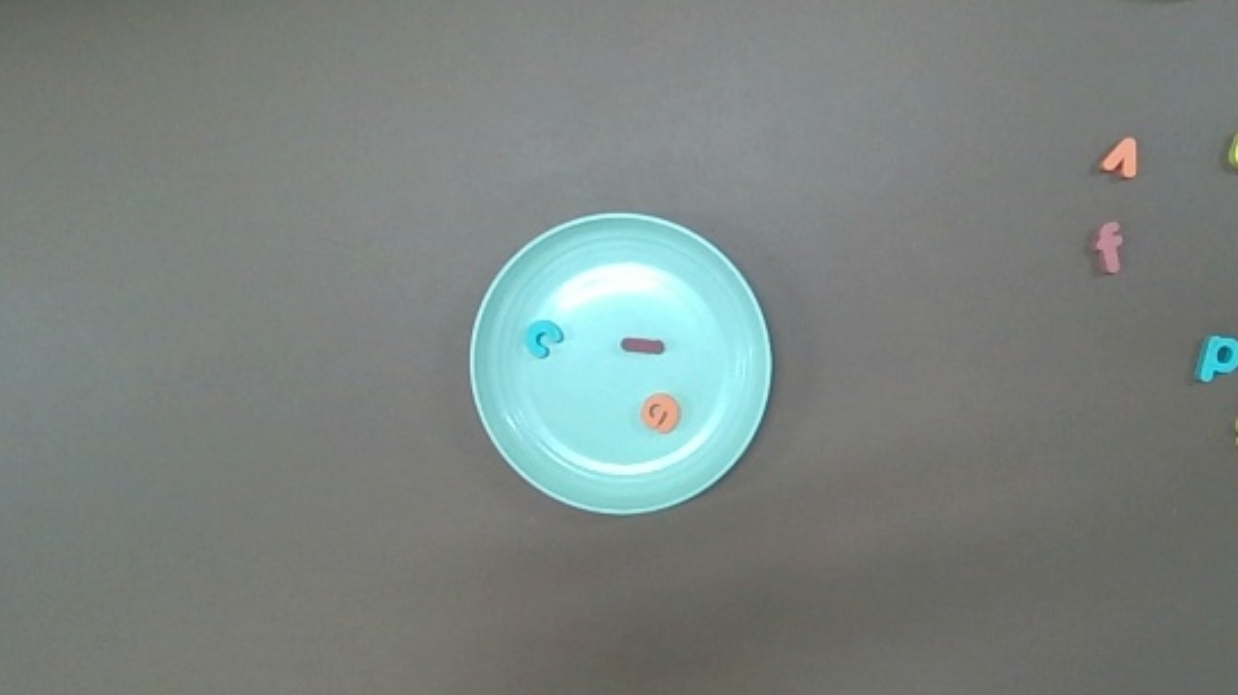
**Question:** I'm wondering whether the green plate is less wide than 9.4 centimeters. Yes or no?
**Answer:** No

